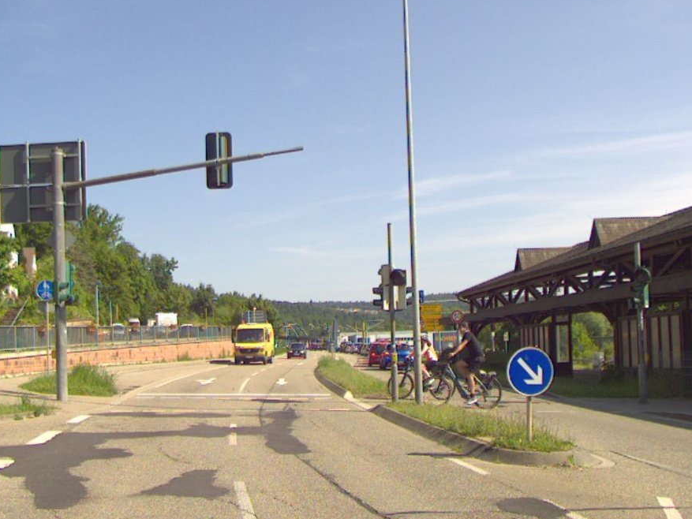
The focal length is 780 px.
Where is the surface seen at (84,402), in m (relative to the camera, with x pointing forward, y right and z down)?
(17.63, -6.21, 3.24)

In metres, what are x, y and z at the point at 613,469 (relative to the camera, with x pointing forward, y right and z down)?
(9.27, 2.99, 2.32)

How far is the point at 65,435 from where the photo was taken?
11.4 m

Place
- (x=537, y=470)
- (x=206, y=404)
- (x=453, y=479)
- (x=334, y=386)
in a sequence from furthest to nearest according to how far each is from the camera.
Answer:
(x=334, y=386) > (x=206, y=404) > (x=537, y=470) > (x=453, y=479)

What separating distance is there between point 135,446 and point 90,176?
33.3 feet

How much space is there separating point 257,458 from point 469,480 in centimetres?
275

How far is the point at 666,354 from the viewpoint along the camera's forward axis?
23.9 meters

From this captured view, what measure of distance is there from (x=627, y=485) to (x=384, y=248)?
471 inches

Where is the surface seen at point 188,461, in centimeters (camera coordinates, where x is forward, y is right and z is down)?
(944, -197, 243)

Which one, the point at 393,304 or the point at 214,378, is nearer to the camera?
the point at 393,304

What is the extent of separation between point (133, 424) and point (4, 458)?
3.85m

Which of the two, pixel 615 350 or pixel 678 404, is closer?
pixel 678 404

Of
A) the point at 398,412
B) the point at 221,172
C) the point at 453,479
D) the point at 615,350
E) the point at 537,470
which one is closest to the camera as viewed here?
the point at 453,479

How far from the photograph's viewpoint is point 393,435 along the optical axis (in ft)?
40.2

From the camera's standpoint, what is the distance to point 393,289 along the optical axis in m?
19.7

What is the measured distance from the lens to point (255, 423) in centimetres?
1360

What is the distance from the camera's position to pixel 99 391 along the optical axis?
20499 millimetres

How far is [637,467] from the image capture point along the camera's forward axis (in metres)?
9.54

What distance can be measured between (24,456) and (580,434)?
8.50 m

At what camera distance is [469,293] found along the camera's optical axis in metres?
50.1

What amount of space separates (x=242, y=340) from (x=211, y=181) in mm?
33330

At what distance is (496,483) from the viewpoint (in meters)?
8.33
